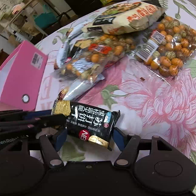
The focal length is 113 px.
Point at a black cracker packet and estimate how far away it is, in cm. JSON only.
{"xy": [90, 122], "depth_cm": 15.5}
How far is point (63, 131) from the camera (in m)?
0.12
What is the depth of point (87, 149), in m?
0.18
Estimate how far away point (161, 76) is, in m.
0.15
